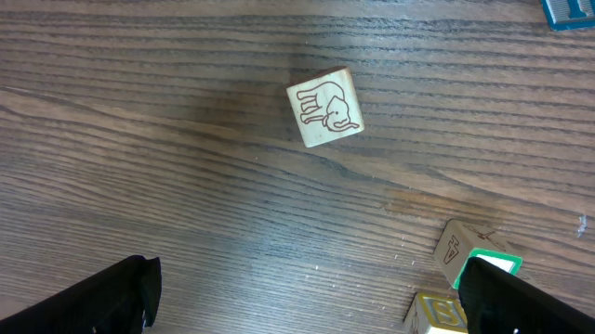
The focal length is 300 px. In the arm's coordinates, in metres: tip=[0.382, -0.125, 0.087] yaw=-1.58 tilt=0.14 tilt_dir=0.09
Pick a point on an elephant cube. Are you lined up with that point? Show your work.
Elephant cube: pixel (323, 108)
Going straight down, the gripper lands at: (299, 174)
Offset right in the picture: about 0.011 m
Offset up in the picture: about 0.044 m
Picture right, in the arm's axes = (cos(yaw), sin(yaw)) = (cos(-1.58), sin(-1.58)) = (-0.009, -1.000)
Picture up, in the arm's axes = (-sin(yaw), cos(yaw)) = (1.000, -0.009)
Move = offset right * picture right + offset up * picture up = 0.011 * (-0.009, -1.000) + 0.044 * (1.000, -0.009) = (0.044, -0.011) m
Goal = tip + move = (0.382, -0.125) + (0.044, -0.011) = (0.426, -0.136) m
Length of the move = sqrt(0.044^2 + (-0.011)^2) = 0.045 m
Lined up (within 0.02 m)? 0.045 >= 0.02, so no
